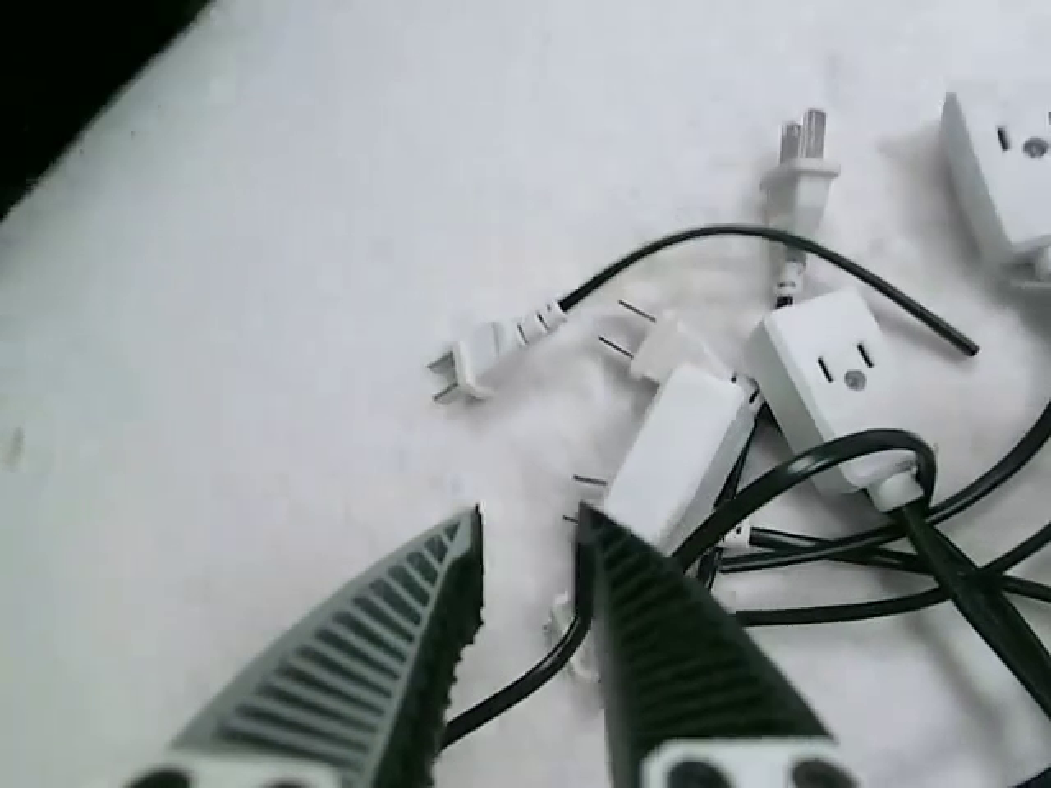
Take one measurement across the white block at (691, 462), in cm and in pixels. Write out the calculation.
Physical size ≈ 2.7 cm
Endpoints: (637, 433), (723, 479)
Apparent size = √((723 - 637)² + (479 - 433)²) = 98 px
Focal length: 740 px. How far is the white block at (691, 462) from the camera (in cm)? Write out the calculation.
Depth = focal length × physical size / apparent size = 740 × 2.7 / 98 = 20.4 cm
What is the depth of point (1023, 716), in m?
0.178
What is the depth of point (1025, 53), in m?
0.211
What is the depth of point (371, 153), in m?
0.292
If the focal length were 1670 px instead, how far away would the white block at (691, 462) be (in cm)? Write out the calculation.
Depth = focal length × physical size / apparent size = 1670 × 2.7 / 98 = 46.0 cm
